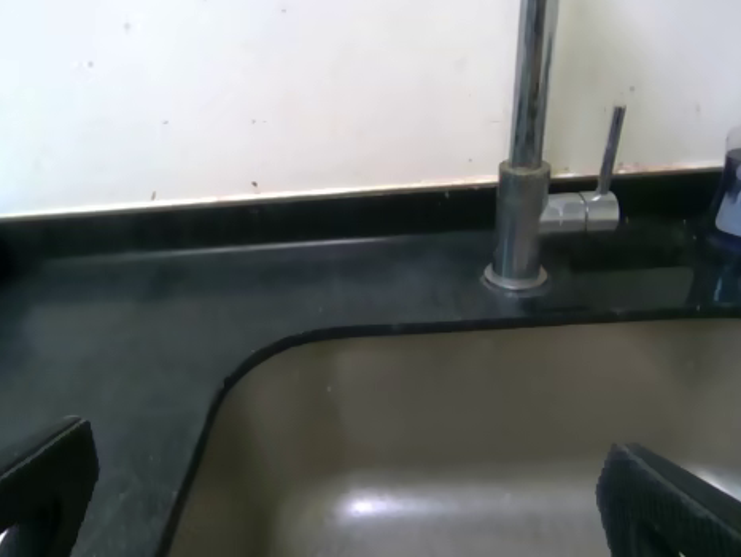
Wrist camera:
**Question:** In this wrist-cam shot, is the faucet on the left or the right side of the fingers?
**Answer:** Right

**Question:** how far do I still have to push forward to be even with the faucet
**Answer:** Approximately 297 mm

